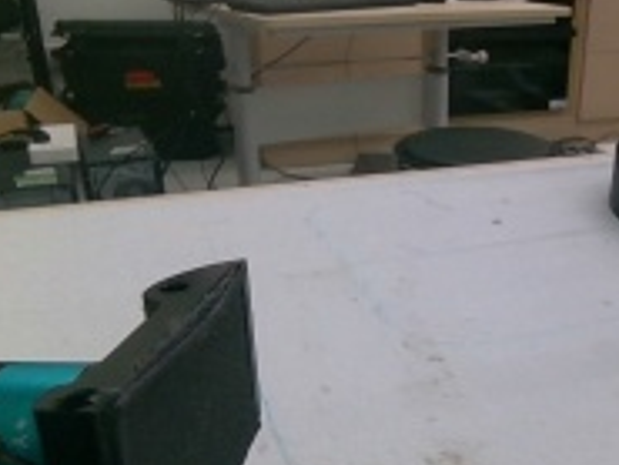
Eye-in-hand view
Operator: Which is the more distant of point <242, 68> and point <570, 98>?
Robot: Point <570, 98>
Operator: What's the length of the vector from point <125, 85> to point <359, 426>? Roughly is fine.
Robot: Roughly 9 feet
Operator: Find the distance between point <65, 41> and the camera. Roughly is fine.
Robot: Roughly 9 feet
Operator: how much further is point <125, 85> than point <189, 242> from the cam
Roughly is fine.
Robot: Roughly 8 feet
Operator: I want to know how far point <242, 68> is from point <570, 98>. Roughly is fine.
Robot: Roughly 4 feet
Operator: Is point <266, 366> nearer to the camera than point <359, 426>, or the other way round?
Robot: Point <359, 426>
Operator: What distance separates point <189, 242> from point <65, 41>? Roughly is fine.
Robot: Roughly 8 feet
